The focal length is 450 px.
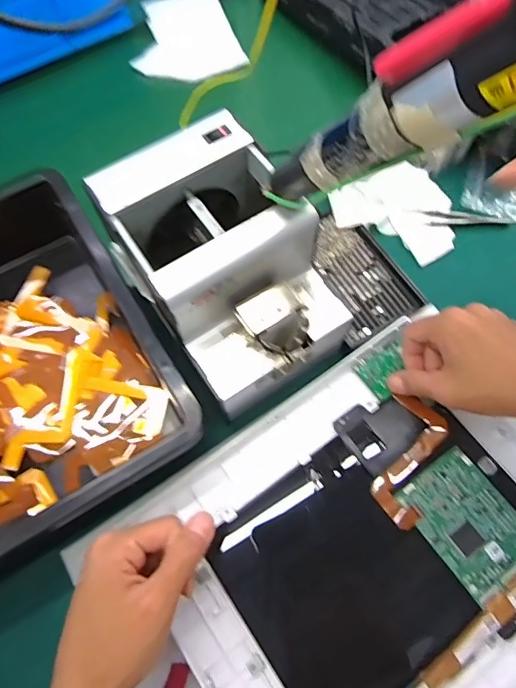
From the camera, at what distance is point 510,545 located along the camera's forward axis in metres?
0.34

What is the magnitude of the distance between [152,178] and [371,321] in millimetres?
230

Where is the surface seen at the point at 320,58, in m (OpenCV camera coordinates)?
(0.091, -0.414, 0.650)

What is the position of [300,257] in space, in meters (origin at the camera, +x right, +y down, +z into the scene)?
(0.034, -0.070, 0.362)

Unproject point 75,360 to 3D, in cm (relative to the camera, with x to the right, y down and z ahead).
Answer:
(-16.6, 1.5, 40.8)

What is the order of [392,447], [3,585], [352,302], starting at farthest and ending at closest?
1. [3,585]
2. [352,302]
3. [392,447]

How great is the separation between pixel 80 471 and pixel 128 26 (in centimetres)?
58.6

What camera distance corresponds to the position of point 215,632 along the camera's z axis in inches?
12.92

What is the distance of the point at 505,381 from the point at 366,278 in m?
0.17

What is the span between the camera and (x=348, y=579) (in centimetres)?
54.3

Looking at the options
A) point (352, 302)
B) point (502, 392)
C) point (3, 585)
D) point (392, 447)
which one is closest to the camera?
point (502, 392)

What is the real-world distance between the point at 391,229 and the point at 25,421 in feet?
1.30

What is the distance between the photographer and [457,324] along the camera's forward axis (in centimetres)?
32.9

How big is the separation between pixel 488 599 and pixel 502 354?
0.587 ft

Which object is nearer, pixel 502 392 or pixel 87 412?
pixel 502 392

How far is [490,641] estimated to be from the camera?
0.32 meters

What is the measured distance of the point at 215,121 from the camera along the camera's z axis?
33.6 cm

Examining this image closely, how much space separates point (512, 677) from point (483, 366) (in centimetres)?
22.1

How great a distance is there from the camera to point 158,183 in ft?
1.05

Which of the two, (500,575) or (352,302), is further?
(352,302)

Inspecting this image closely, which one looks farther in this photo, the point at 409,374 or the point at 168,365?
the point at 409,374

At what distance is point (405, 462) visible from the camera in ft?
1.19

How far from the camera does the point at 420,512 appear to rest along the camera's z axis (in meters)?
0.35
